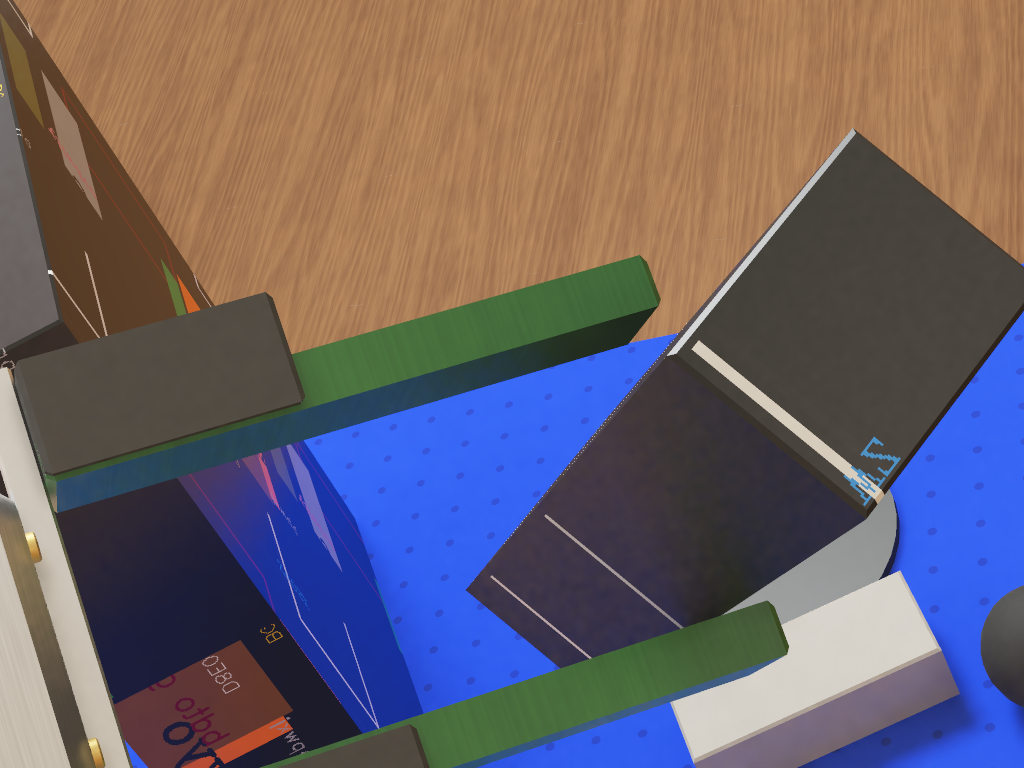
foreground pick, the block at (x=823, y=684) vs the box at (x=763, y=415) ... the box
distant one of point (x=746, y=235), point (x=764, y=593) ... point (x=746, y=235)
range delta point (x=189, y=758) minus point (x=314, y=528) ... -0.120m
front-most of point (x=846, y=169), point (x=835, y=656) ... point (x=846, y=169)
